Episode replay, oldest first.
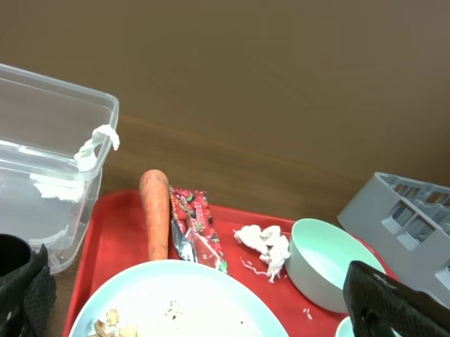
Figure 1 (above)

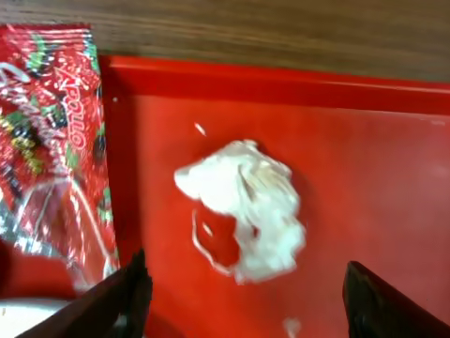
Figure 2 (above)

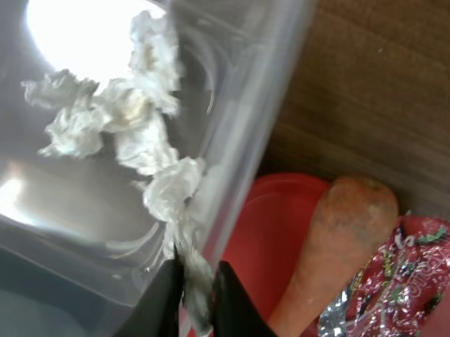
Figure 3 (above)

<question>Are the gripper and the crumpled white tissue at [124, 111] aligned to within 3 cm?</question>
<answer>no</answer>
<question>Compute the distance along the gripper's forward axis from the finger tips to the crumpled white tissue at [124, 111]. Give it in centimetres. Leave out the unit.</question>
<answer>11.7</answer>
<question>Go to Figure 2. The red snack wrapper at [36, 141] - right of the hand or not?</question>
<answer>no</answer>
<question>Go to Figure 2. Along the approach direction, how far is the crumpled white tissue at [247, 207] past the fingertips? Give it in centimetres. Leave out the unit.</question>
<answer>5.3</answer>
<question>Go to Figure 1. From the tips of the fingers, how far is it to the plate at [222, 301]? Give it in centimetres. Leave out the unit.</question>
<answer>21.7</answer>
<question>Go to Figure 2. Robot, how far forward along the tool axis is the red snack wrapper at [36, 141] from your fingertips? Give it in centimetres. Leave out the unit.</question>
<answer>5.3</answer>
